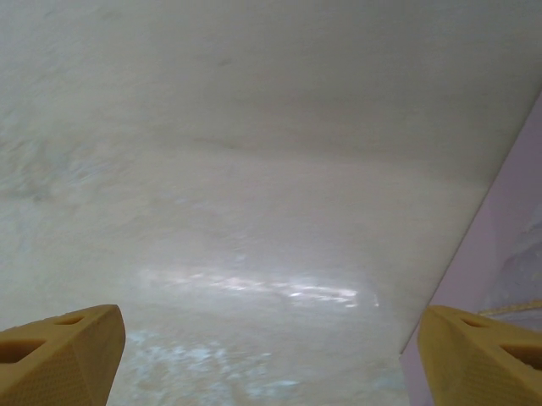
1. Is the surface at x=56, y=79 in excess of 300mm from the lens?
No
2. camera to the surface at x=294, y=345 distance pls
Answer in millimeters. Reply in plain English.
Estimated at 170mm.
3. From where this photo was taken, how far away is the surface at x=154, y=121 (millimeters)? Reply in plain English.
Roughly 154mm from the viewpoint.
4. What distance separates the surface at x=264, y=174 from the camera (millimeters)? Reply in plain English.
Approximately 151mm.
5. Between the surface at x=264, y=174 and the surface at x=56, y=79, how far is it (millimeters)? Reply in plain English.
Roughly 111mm in a straight line.
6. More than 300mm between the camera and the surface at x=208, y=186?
No
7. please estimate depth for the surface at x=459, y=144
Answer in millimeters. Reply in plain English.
Somewhere near 132mm.
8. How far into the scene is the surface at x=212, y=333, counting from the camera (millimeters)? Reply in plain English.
Estimated at 178mm.
